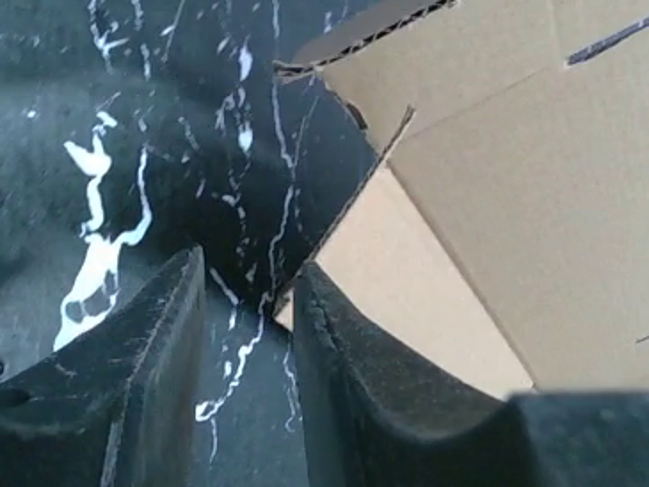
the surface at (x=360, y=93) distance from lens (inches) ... 6.3
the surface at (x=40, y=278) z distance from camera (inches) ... 6.0
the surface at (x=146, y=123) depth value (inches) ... 6.8
